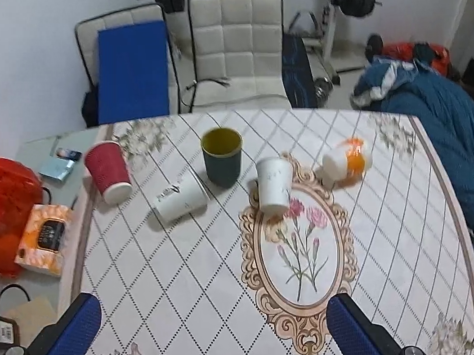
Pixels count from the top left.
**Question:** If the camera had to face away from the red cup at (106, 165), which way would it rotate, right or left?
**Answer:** right

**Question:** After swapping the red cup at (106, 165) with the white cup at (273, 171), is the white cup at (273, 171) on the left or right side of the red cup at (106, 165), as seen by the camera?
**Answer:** left

